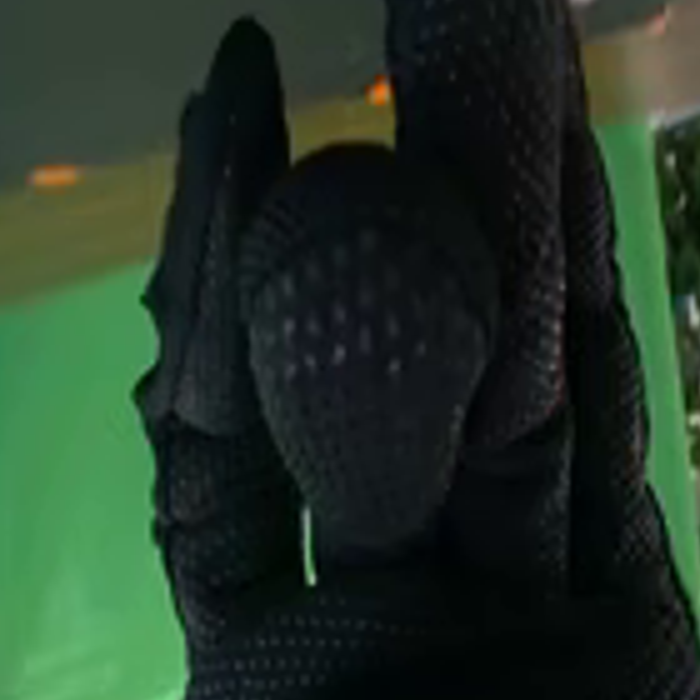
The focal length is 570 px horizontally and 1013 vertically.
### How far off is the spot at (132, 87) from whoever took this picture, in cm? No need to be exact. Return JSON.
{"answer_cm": 23}

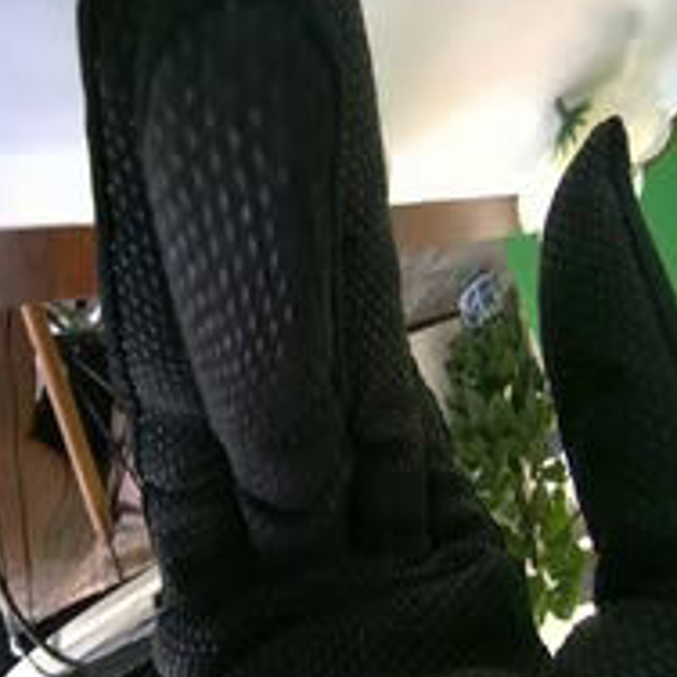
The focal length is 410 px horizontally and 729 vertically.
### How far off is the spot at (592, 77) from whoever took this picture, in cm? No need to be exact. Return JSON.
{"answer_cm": 20}

